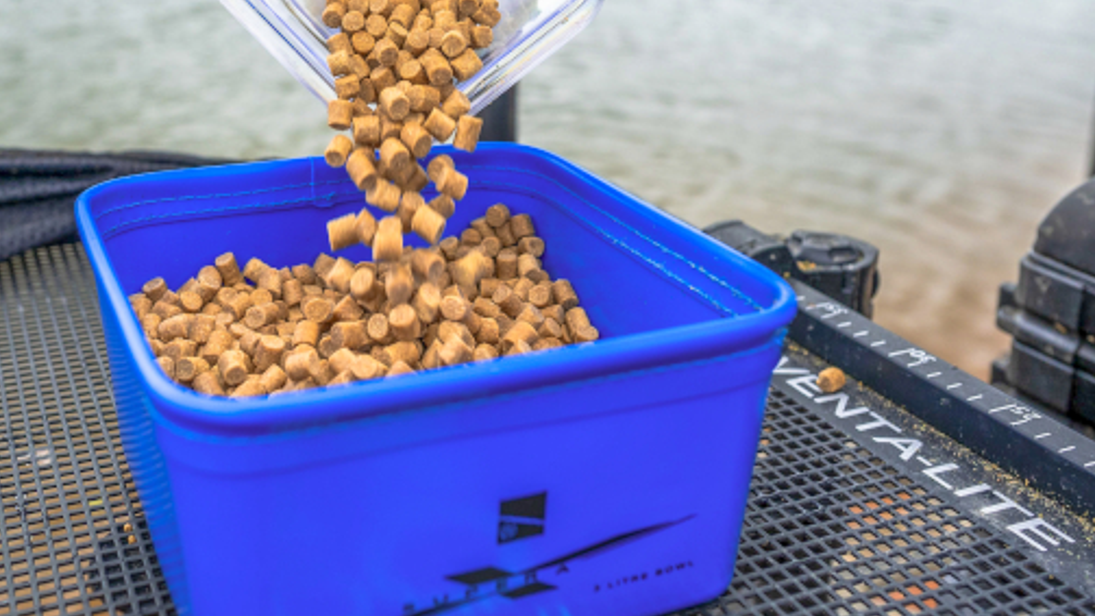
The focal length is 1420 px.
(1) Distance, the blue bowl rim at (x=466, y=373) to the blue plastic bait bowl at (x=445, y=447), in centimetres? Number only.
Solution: 2.7
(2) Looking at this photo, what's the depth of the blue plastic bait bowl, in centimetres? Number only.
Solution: 39.2
